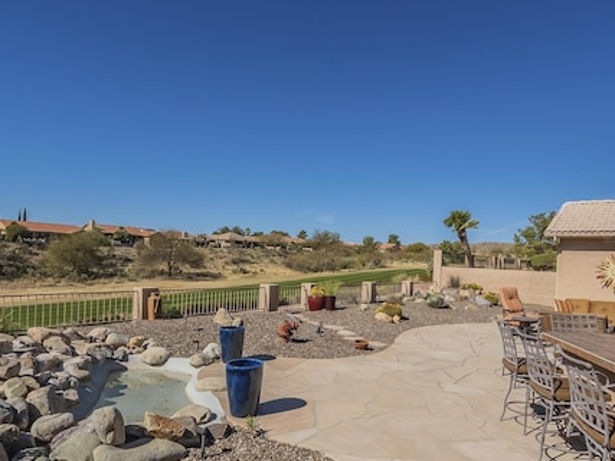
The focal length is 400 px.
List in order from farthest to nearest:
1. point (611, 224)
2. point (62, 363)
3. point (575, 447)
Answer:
1. point (611, 224)
2. point (62, 363)
3. point (575, 447)

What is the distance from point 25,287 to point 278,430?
98.2 feet

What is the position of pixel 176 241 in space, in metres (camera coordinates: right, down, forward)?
(-12.67, 1.19, 39.44)

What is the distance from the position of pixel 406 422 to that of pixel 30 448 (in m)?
4.03

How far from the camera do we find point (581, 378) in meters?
2.97

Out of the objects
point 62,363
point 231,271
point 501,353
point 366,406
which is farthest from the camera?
point 231,271

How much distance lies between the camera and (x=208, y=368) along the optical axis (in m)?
7.18

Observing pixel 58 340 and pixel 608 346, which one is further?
pixel 58 340

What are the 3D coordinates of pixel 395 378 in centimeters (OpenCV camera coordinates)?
(147, 247, 652)

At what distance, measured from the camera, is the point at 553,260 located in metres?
20.6

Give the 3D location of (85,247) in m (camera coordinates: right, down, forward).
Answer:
(-17.58, 1.44, 32.42)

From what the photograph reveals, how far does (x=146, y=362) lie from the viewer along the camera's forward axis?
25.9 ft

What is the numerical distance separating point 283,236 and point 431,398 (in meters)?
63.7

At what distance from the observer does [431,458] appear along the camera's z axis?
3.74 m

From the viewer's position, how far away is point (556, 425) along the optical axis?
182 inches

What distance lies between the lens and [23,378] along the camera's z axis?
18.7ft

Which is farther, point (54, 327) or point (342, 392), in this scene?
point (54, 327)

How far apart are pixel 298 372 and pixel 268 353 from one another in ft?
4.61

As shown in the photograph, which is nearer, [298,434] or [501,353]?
[298,434]

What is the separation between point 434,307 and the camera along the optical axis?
15.1 metres

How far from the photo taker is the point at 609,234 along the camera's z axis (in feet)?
39.3

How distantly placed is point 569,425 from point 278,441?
3.07 metres

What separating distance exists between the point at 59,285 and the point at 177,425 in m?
29.3
